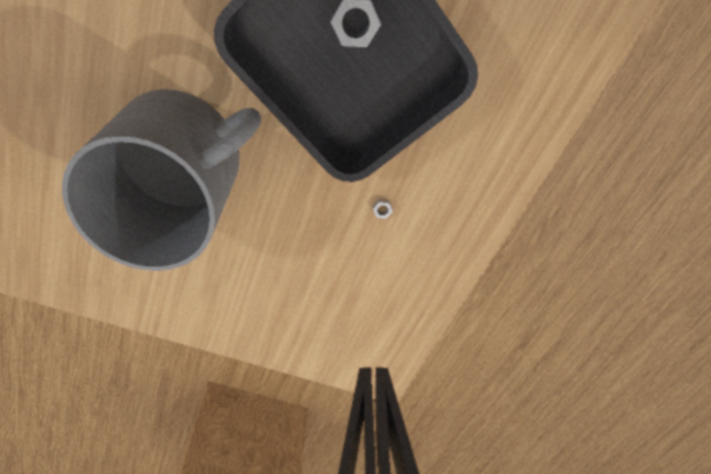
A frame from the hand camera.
- Does the end effector have to travel left to line up with the tray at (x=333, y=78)? Answer yes or no.
- Yes.
- How should I move, left or right, to get my gripper in line with the mug? Tell me briefly.
- Easy: left.
- How far does the nut at (x=383, y=203) lie from the point of view of this shot in mm? Answer in a sentence.
- The nut at (x=383, y=203) sits about 402 mm away.
- What's the range from the camera to the mug in mm? Tell me briefly.
- 402 mm, roughly.
- Depth to the tray, please. Measure in mm. Tell me briefly.
- Around 353 mm.
- hey which is nearer the gripper tips, the nut at (x=367, y=32) or the spot at (x=436, y=252)? Tell me briefly.
- Nearer: the nut at (x=367, y=32)
- How far ahead along the tool axis is the spot at (x=392, y=223) from the TCP in mm? Answer in a sentence.
- It's 285 mm.
- Sideways move to line up with the nut at (x=383, y=203), please. Measure in mm. Tell me briefly.
- Looks like 20 mm right.
